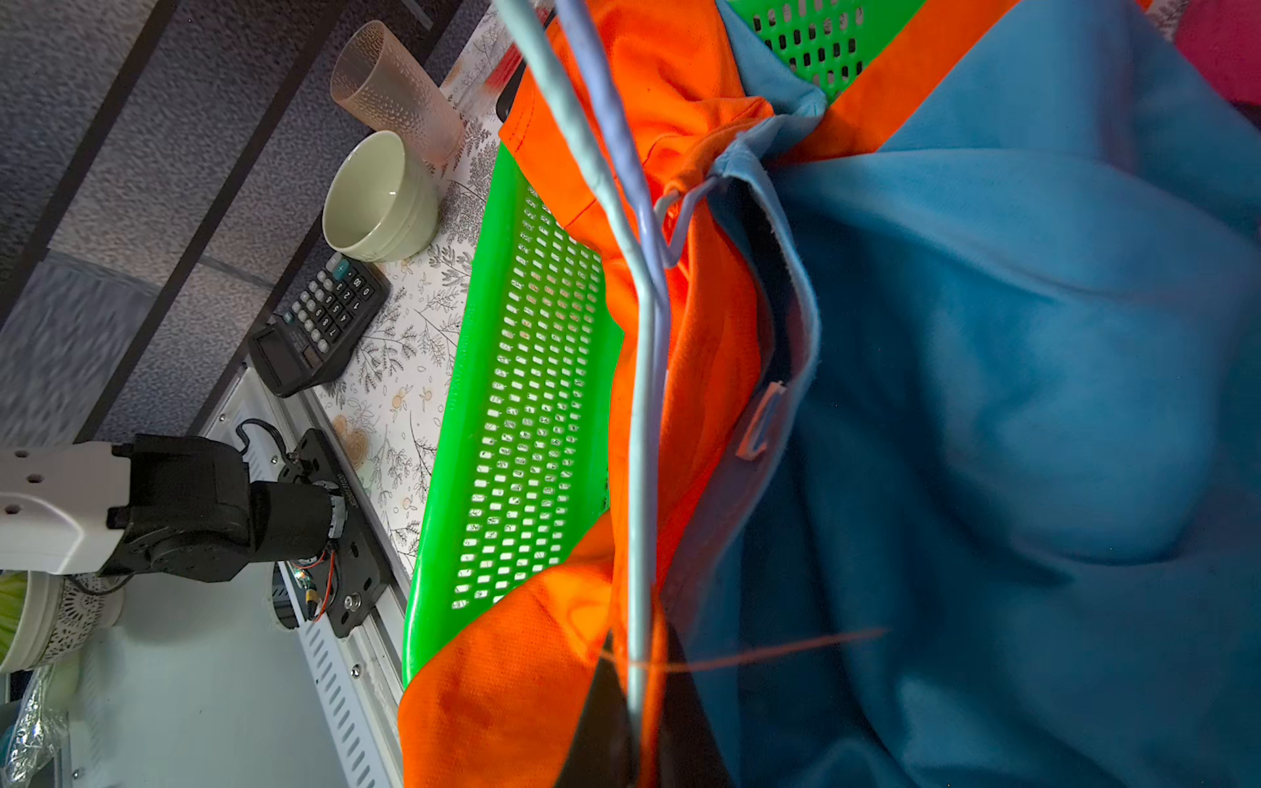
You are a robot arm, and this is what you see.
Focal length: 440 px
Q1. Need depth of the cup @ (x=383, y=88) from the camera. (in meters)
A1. 0.386 meters

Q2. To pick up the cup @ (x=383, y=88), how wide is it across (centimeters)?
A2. 6.9 centimeters

